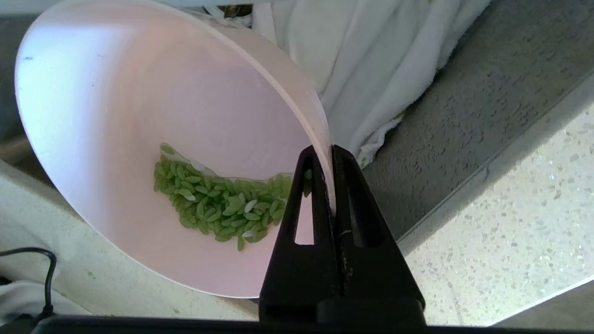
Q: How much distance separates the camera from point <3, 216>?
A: 38.5 cm
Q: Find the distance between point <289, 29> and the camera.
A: 35.3 cm
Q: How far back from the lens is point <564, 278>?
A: 19.5 cm
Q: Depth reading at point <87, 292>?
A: 42.7 cm
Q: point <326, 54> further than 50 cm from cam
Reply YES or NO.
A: NO
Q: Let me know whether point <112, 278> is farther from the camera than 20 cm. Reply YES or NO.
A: YES
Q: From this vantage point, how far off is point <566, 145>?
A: 15.5 cm
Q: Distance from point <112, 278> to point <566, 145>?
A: 47.6 cm
